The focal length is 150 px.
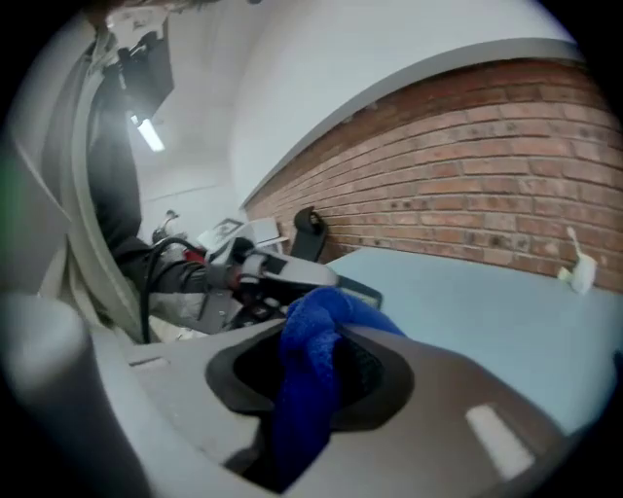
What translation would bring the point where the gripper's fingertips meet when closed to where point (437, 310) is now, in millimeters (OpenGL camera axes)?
(300, -91, -162)

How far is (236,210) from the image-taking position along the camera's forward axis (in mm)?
3200

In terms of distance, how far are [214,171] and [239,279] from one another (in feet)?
12.708

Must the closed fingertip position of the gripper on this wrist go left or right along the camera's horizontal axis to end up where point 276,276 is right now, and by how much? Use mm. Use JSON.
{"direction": "left", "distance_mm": 29}

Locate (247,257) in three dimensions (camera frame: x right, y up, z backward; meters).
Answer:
(-0.076, -0.010, -0.165)

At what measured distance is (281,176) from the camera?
4.437 ft

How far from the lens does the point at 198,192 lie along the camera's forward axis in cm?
271.8

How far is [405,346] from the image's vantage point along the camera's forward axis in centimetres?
6.2

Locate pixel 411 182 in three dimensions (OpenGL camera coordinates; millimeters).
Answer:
(398, 269, -498)

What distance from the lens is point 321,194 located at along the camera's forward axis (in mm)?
971

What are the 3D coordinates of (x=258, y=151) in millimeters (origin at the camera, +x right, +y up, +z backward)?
(-547, 1001, -1298)

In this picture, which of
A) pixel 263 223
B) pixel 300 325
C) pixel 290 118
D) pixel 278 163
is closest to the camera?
pixel 300 325

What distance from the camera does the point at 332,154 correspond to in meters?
0.777

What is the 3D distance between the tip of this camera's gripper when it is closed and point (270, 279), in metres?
0.060

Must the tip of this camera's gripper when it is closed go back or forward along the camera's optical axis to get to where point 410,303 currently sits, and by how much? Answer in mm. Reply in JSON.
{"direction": "forward", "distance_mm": 214}

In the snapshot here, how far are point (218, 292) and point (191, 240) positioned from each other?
12.195ft

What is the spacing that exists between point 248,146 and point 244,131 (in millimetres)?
247

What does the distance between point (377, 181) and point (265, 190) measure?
1.583 meters

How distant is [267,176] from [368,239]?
1.202 metres

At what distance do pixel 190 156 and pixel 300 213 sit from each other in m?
3.516

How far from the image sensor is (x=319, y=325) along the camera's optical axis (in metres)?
0.089

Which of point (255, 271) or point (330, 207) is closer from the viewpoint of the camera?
point (255, 271)

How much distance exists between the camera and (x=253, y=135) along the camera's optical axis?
128.4 centimetres

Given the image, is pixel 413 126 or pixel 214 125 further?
pixel 214 125

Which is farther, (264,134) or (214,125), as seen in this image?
(214,125)

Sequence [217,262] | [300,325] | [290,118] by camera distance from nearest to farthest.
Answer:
1. [300,325]
2. [217,262]
3. [290,118]

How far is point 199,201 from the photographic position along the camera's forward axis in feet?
9.059
